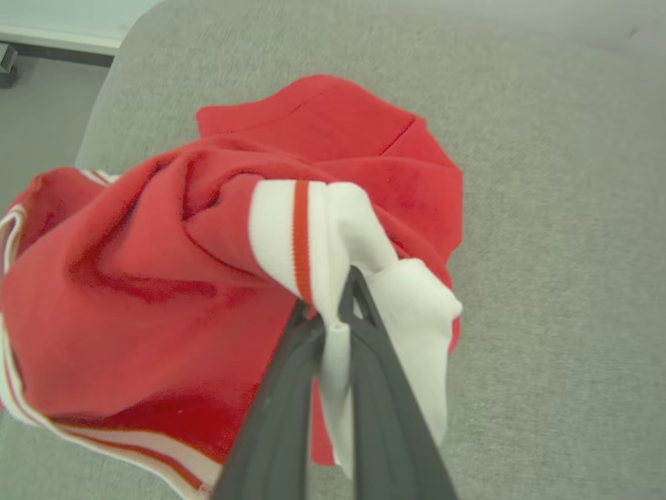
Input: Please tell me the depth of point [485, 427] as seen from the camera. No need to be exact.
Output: 17 cm.
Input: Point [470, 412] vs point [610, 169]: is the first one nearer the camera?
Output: Yes.
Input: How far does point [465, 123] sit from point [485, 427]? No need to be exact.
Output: 17 cm.
